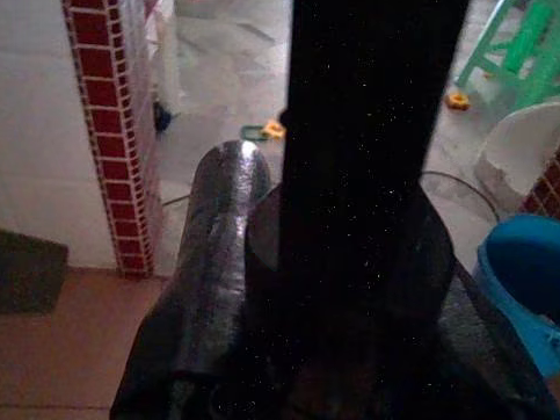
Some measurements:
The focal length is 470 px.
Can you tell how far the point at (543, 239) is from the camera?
Roughly 36.2 inches.
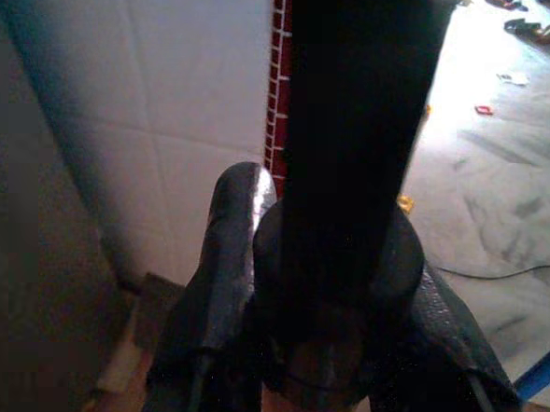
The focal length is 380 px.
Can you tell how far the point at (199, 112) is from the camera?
Roughly 19.7 inches.
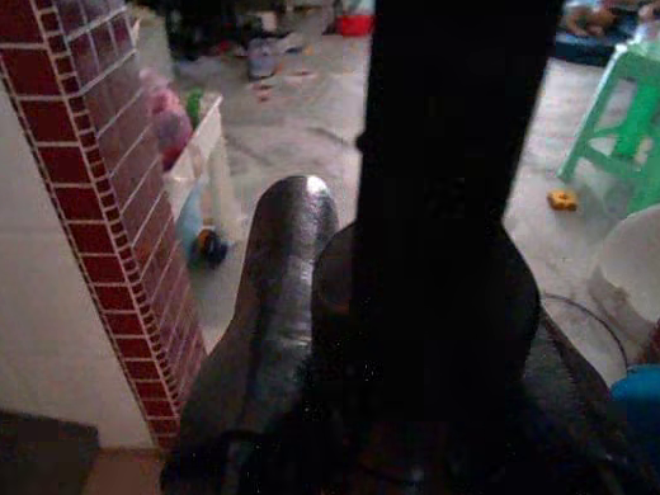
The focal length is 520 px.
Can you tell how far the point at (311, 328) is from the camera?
Roughly 2.6 inches.
